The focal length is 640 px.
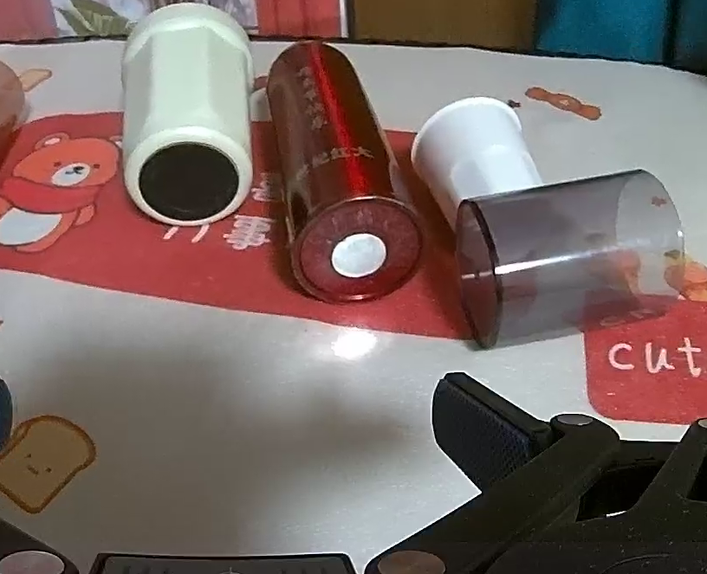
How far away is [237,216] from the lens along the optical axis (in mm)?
364

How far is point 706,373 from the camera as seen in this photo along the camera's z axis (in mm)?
273

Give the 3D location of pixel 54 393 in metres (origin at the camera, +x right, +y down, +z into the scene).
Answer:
(-0.134, 0.051, 0.269)

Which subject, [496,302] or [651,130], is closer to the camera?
[496,302]

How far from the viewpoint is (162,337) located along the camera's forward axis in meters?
0.30

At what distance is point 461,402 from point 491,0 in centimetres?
55.1

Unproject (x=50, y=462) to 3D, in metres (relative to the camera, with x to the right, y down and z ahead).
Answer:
(-0.123, 0.077, 0.243)

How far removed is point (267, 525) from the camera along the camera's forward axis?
23.1 cm

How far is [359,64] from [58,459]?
385 mm

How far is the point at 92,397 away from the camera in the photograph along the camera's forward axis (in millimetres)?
269

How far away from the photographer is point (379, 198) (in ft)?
0.92

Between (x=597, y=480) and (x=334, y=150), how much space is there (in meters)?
0.24

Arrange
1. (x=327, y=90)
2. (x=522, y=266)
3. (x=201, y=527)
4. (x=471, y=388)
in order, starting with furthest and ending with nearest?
(x=327, y=90)
(x=522, y=266)
(x=201, y=527)
(x=471, y=388)

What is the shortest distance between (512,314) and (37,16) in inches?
30.52

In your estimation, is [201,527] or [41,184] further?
[41,184]

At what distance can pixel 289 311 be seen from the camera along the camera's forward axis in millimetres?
310

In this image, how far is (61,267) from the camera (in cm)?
33.1

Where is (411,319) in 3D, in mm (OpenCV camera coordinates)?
(27, 15, 305)

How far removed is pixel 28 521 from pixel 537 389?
219mm

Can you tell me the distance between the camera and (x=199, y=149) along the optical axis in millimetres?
317

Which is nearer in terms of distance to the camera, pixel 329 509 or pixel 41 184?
pixel 329 509

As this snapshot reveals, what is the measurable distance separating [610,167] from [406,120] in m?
0.14

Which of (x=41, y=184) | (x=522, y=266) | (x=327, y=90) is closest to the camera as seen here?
(x=522, y=266)
